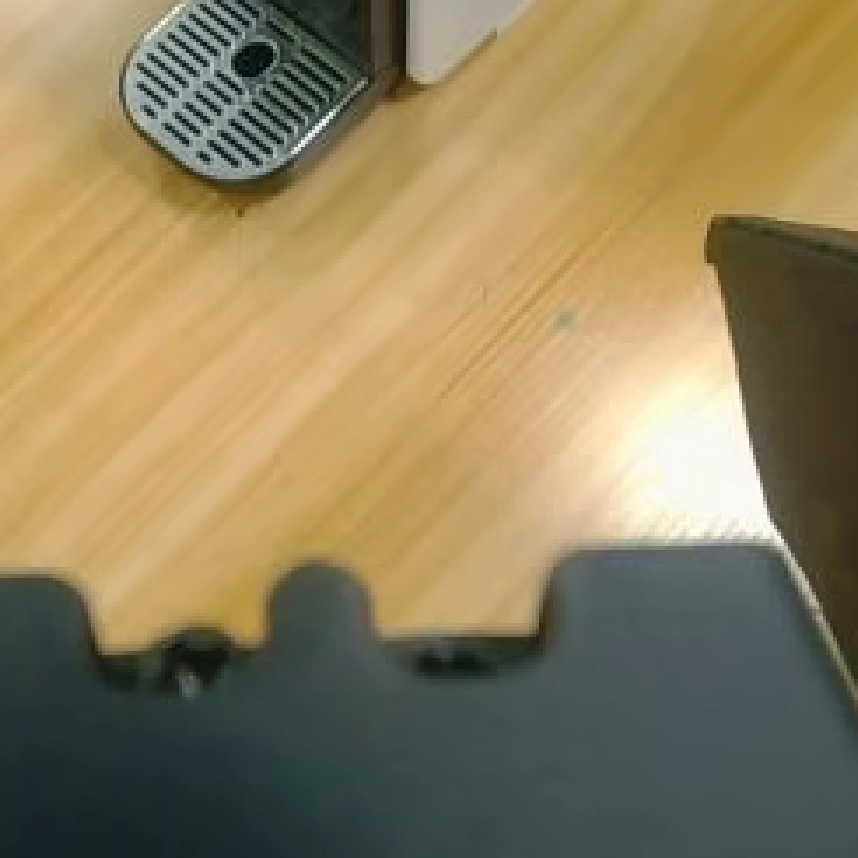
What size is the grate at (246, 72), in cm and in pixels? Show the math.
Physical size ≈ 7.4 cm
Endpoints: (167, 152), (296, 23)
Size in the image = sqrt((296 - 167)^2 + (152 - 23)^2) = 182 px
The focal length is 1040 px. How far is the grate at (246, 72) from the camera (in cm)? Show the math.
Depth = focal length * physical size / size in the image = 1040 * 7.4 / 182 = 42.3 cm
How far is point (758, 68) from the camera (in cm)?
41.8
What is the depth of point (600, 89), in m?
0.421
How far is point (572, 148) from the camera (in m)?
0.413
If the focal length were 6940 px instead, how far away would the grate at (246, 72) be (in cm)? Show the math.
Depth = focal length * physical size / size in the image = 6940 * 7.4 / 182 = 282.2 cm
